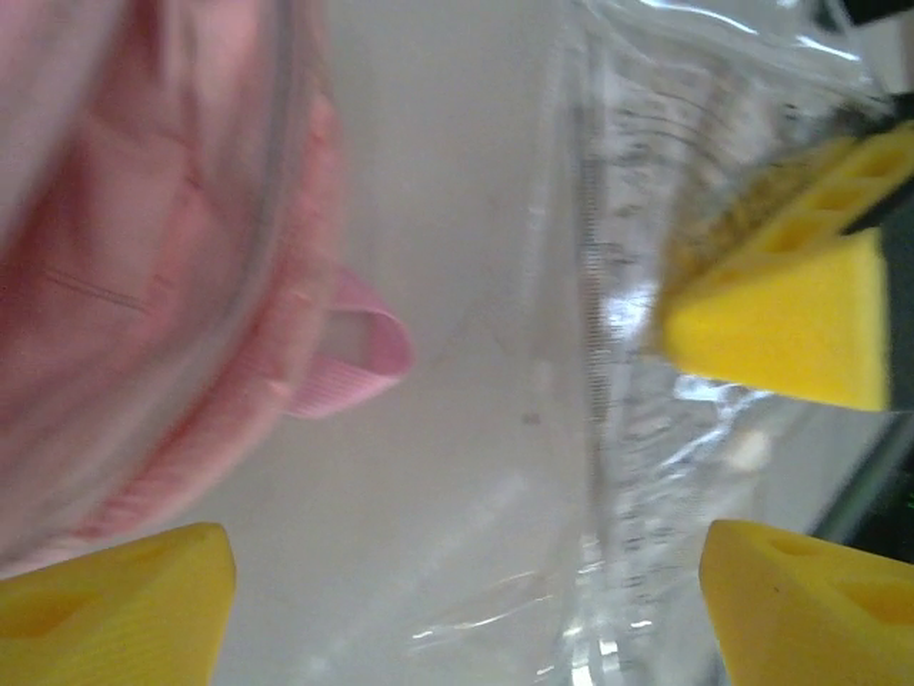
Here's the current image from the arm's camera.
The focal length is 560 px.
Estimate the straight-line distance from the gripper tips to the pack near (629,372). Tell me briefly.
Distance from the fingertips to the pack near (629,372): 20.8 centimetres.
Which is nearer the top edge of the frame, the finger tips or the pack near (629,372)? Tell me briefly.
The pack near (629,372) is nearer the top of the frame than the finger tips.
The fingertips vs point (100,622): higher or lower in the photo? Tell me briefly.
In the photo, the fingertips appear higher than point (100,622).
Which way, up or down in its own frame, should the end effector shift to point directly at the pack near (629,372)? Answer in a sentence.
Go down.
